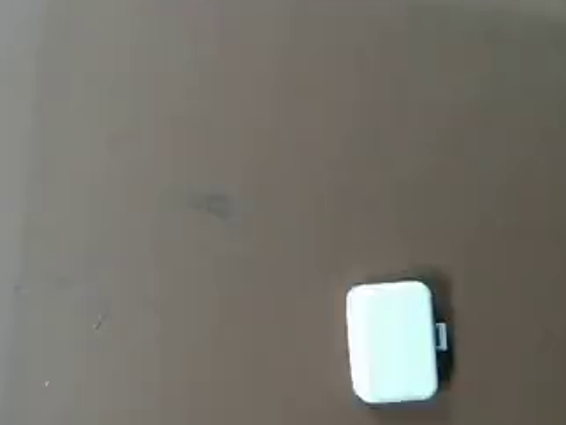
| distance camera to pixel <371, 180> | 67.7 centimetres |
| distance camera to the small white box near <392, 345> | 63.0 centimetres |
| pixel <357, 92> distance from viewpoint | 68.3 centimetres |
